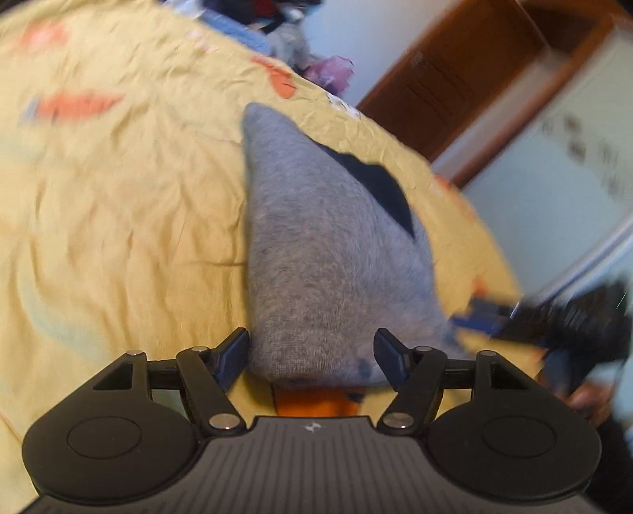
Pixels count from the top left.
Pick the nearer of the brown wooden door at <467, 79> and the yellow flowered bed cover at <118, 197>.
The yellow flowered bed cover.

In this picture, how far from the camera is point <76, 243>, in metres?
Roughly 0.110 metres.

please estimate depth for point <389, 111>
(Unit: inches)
Roughly 83.0 inches.

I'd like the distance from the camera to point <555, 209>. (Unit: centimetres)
Roughly 89.2 centimetres.

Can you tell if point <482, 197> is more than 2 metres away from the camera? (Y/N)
N.

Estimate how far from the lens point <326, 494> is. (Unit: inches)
Roughly 1.5 inches.

